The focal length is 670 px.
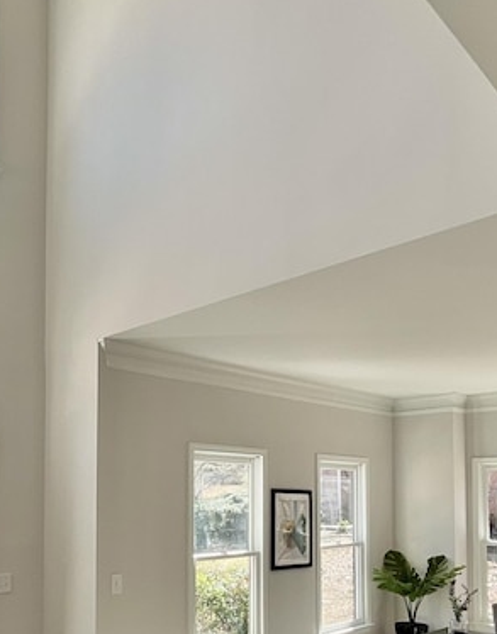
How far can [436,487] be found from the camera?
6.57 meters

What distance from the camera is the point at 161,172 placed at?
4.06 m

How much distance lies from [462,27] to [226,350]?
2.93 metres

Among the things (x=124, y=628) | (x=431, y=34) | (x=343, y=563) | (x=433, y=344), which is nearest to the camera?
(x=431, y=34)

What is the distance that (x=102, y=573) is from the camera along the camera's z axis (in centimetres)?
389

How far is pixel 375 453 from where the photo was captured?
6685mm

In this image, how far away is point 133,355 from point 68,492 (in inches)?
39.8

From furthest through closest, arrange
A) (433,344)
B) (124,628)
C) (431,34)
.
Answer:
(433,344) > (124,628) > (431,34)

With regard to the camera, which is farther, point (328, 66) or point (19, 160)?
point (19, 160)

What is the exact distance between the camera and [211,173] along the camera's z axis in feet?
12.3

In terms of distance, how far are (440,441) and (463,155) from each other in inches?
174

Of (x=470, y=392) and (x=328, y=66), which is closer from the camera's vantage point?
(x=328, y=66)

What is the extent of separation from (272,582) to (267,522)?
0.48 meters

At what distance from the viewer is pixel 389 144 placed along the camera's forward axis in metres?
3.02

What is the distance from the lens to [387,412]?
22.8 feet

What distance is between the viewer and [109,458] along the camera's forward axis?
4.09 m

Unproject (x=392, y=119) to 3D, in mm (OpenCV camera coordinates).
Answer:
(573, -778, 3037)

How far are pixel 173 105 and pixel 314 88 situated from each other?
1.03 m

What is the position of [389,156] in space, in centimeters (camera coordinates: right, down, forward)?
(56, -63, 301)

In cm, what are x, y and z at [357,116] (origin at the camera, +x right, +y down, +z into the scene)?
(45, -83, 316)

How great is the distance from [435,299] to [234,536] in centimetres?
244

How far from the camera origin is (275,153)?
3.44 m

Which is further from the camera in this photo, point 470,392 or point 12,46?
point 470,392
